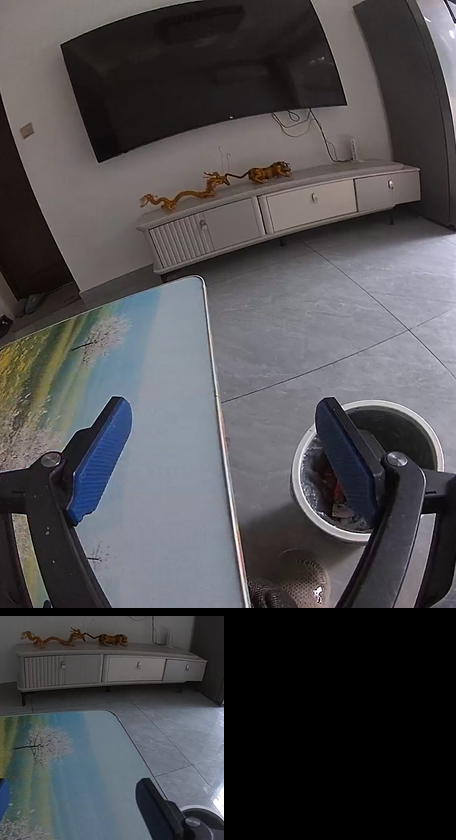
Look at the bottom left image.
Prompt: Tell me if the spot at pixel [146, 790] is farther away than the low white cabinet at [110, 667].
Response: No.

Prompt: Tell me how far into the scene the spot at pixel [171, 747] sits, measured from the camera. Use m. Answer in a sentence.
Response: The spot at pixel [171, 747] appears at a camera distance of 1.253 metres.

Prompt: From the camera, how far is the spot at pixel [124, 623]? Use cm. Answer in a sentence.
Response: Measured from the camera, the spot at pixel [124, 623] is 169.1 centimetres away.

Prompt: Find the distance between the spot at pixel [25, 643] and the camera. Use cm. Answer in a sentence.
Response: The spot at pixel [25, 643] sits 140.1 centimetres from the camera.

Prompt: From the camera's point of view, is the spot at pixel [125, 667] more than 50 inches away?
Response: Yes.

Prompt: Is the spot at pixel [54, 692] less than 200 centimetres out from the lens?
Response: Yes.

